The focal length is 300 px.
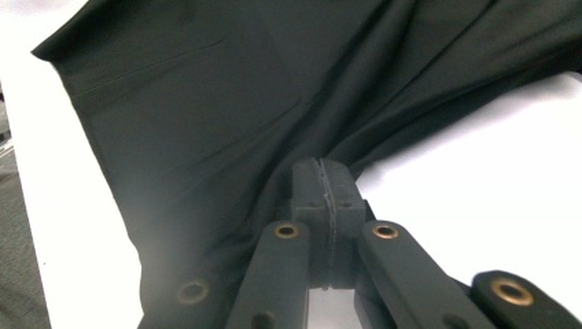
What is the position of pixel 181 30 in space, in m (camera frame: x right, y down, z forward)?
(-0.065, -0.080, 0.177)

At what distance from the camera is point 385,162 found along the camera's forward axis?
0.324 ft

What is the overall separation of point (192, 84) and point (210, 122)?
0.034 m

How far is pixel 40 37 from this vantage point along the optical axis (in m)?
0.211

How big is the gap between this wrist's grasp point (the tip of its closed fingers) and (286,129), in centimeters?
2.5

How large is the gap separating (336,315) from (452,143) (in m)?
0.065

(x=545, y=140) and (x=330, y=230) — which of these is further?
(x=545, y=140)

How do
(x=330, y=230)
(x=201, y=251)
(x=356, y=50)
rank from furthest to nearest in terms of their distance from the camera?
(x=356, y=50) > (x=201, y=251) > (x=330, y=230)

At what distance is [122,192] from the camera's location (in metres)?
0.123

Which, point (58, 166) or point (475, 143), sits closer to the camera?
point (475, 143)

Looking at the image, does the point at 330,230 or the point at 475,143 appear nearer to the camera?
the point at 330,230

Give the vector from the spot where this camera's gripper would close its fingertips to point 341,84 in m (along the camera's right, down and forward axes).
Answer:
(0.012, -0.040, 0.012)

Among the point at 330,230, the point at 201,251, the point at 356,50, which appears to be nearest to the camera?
the point at 330,230

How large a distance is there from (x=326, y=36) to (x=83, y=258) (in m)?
0.156

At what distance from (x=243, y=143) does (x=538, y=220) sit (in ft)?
0.371

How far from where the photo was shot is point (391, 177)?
9.7cm

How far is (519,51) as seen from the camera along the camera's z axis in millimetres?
103

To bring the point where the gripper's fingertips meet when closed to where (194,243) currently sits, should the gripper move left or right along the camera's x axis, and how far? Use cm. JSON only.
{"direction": "left", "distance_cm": 4.1}

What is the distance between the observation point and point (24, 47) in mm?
210

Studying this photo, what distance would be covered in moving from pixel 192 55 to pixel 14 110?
12.4 centimetres

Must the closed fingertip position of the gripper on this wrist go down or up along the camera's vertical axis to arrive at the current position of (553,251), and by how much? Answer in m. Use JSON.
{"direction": "down", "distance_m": 0.024}

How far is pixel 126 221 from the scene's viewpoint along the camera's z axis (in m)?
0.114

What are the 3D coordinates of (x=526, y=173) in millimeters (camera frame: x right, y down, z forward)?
(91, 4, 114)

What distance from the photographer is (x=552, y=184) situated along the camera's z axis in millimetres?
111

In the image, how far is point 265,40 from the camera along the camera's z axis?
0.157 meters

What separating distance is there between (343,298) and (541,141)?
3.80 inches

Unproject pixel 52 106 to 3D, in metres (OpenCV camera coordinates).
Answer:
(-0.144, -0.035, 0.180)
